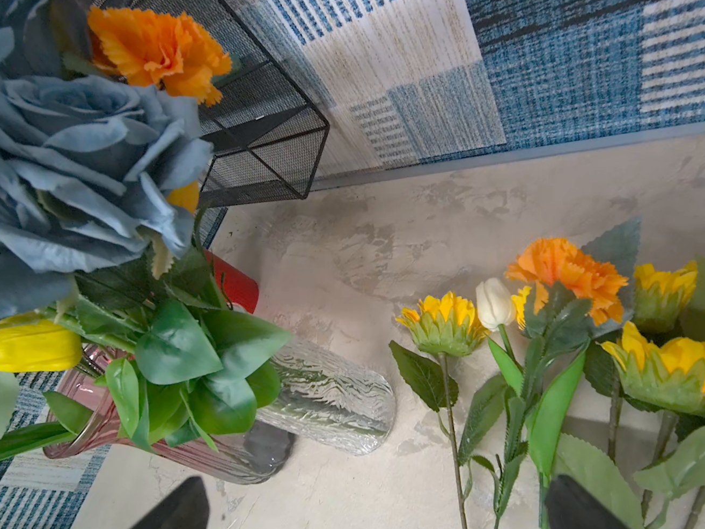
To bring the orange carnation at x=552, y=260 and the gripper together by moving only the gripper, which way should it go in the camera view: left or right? Right.
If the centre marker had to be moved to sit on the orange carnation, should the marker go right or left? Right.
